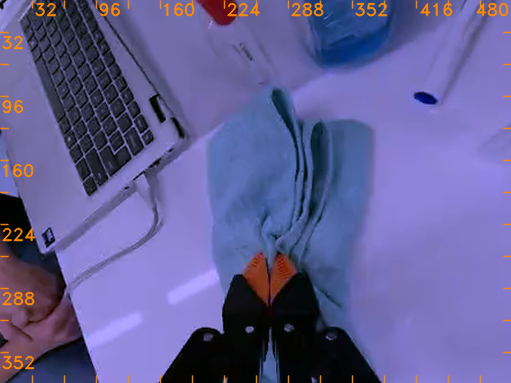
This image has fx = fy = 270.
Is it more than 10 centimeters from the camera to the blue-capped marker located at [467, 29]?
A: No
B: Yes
B: Yes

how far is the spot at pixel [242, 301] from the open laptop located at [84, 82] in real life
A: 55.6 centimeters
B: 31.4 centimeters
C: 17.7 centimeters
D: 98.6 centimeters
B: 31.4 centimeters

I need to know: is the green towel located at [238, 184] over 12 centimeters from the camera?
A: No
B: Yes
B: Yes

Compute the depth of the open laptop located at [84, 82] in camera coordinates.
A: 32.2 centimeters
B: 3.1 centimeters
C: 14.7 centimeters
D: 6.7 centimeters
A: 32.2 centimeters

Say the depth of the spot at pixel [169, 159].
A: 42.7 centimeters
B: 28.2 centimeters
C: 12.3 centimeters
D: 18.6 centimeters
B: 28.2 centimeters

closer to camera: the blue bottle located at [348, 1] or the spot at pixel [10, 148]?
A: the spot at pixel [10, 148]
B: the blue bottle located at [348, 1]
B: the blue bottle located at [348, 1]

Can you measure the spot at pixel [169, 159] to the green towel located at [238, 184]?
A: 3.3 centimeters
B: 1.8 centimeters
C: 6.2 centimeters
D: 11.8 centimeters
D: 11.8 centimeters

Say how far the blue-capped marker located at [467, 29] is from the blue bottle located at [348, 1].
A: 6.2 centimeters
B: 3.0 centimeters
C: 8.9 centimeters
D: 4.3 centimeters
C: 8.9 centimeters

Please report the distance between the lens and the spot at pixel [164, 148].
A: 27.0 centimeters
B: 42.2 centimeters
A: 27.0 centimeters

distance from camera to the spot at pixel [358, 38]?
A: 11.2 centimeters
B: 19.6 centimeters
B: 19.6 centimeters

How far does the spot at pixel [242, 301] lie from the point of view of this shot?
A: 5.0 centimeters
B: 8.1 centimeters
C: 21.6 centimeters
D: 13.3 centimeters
D: 13.3 centimeters

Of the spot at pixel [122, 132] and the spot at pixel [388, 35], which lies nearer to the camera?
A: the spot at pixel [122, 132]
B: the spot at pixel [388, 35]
B: the spot at pixel [388, 35]

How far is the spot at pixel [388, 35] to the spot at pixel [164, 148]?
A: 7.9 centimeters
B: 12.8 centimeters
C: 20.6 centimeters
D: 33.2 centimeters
C: 20.6 centimeters

